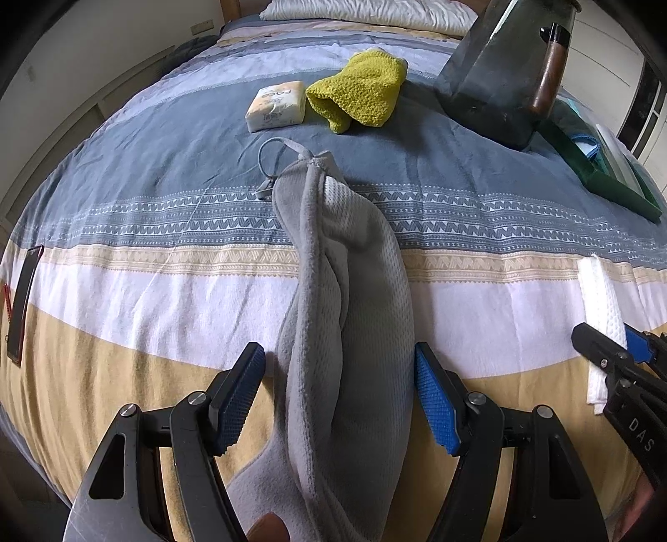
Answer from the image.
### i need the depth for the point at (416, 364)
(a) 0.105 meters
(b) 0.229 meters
a

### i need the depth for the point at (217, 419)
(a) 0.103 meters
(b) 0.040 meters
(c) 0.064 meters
c

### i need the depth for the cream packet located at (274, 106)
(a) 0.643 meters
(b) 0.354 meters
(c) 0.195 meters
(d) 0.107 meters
c

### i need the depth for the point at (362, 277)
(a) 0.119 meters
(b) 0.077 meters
a

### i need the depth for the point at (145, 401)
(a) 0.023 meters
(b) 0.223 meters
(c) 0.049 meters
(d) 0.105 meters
d

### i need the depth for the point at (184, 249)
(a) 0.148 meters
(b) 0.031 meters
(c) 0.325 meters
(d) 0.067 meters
a

